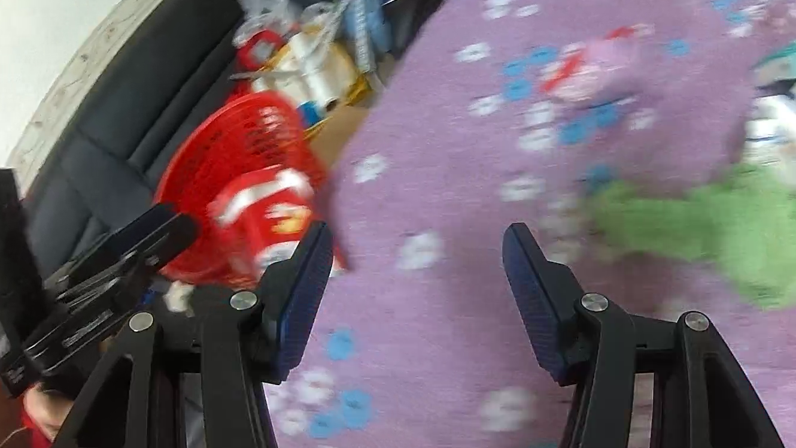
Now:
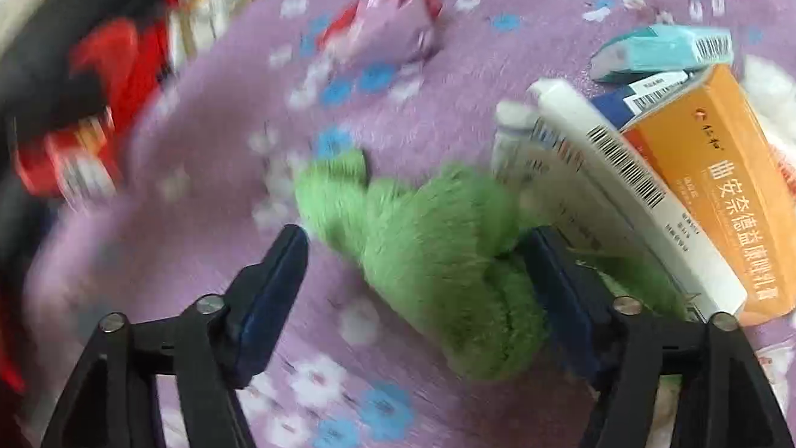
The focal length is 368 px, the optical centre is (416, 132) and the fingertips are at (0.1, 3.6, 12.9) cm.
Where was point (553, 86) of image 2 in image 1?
[770, 101]
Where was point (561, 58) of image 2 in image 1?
[734, 73]
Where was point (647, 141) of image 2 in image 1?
out of view
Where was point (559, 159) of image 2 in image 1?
[788, 153]
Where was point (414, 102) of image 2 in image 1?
[655, 130]
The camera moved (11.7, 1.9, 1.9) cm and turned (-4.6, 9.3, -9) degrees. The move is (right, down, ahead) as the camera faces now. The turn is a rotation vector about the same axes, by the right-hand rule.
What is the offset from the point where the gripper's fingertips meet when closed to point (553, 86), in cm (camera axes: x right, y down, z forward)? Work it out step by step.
Match in image 1: (770, 101)
Lens distortion: too large to triangulate
Depth by eye ≈ 13.5 cm
Right of the camera ≈ 5.3 cm
Down from the camera ≈ -1.8 cm
Offset = (right, down, depth) - fingertips = (5.3, -1.8, 13.5) - (0.1, 3.6, 12.9) = (5.2, -5.4, 0.6) cm
Would the fingertips close on that exact spot? no
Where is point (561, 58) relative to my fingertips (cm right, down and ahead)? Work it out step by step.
Match in image 1: (734, 73)
Lens distortion: too large to triangulate
Depth by eye ≈ 21.3 cm
Right of the camera ≈ 9.0 cm
Down from the camera ≈ -4.6 cm
Offset = (right, down, depth) - fingertips = (9.0, -4.6, 21.3) - (0.1, 3.6, 12.9) = (8.9, -8.2, 8.4) cm
Would the fingertips close on that exact spot? no
